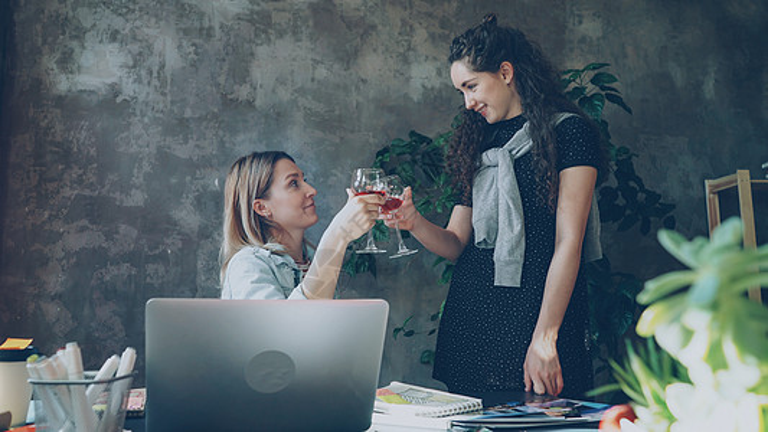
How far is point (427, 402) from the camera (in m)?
1.176
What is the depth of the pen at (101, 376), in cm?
86.2
